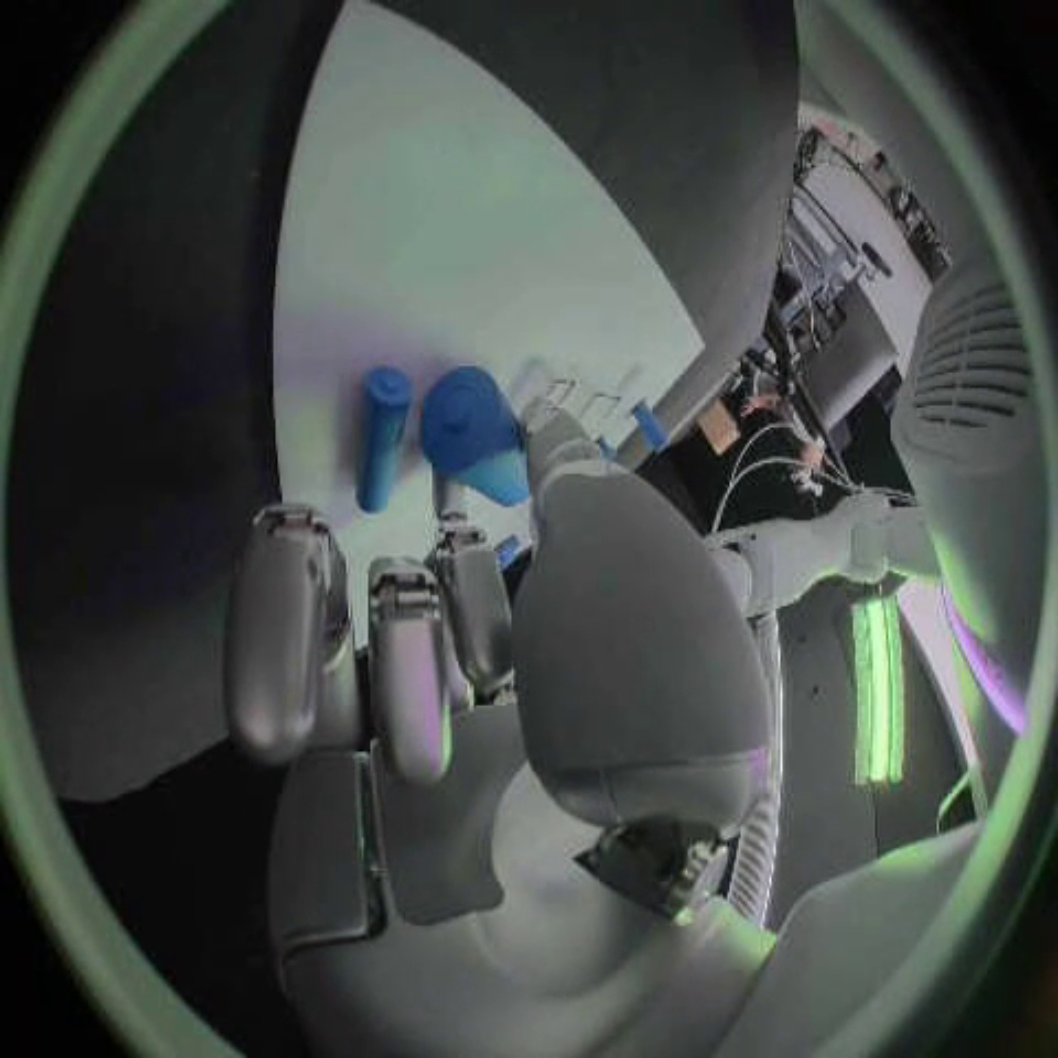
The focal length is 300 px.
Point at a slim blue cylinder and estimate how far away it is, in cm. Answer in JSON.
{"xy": [382, 437], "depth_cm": 8.5}
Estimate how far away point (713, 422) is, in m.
1.76
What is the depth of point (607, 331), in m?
0.15
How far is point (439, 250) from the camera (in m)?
0.07
